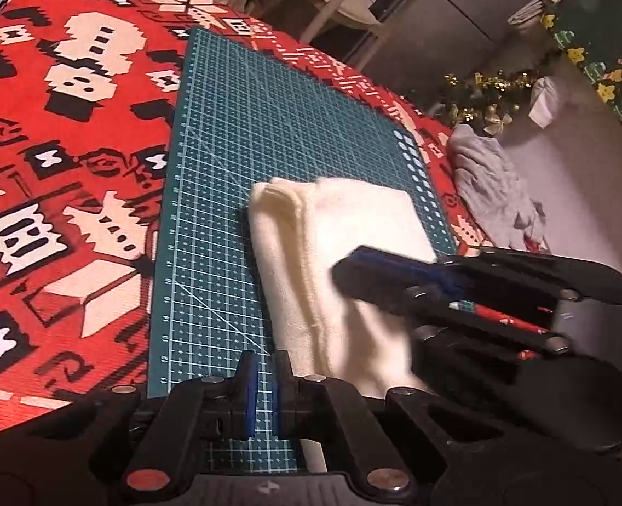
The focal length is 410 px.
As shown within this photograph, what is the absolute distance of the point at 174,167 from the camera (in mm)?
234

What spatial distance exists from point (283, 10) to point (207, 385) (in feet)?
5.164

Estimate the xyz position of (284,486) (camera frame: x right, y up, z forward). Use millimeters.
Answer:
(-3, -37, 56)

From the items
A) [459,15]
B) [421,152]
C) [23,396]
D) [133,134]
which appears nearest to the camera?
[23,396]

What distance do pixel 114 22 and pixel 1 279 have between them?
0.249 metres

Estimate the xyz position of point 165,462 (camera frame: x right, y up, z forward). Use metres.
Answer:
(-0.024, -0.036, 0.060)

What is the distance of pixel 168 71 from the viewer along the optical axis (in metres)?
0.282

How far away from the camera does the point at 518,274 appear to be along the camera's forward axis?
16.9 cm

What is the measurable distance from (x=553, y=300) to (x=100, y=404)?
17.0 cm

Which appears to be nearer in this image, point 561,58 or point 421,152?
point 421,152

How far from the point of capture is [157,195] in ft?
0.719

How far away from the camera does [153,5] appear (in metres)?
0.323

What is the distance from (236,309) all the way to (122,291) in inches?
2.40

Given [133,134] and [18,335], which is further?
[133,134]

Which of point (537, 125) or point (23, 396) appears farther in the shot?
point (537, 125)

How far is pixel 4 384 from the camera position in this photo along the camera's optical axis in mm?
122

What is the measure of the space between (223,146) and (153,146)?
0.053 m

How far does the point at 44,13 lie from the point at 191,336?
28.2 cm

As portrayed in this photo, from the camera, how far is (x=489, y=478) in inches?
2.12

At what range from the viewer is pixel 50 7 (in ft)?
0.784

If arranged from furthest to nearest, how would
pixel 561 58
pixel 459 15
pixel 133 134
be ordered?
pixel 459 15 → pixel 561 58 → pixel 133 134

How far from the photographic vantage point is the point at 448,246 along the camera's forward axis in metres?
0.400

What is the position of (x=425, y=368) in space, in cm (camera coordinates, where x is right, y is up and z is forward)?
(4.2, -4.2, 14.2)
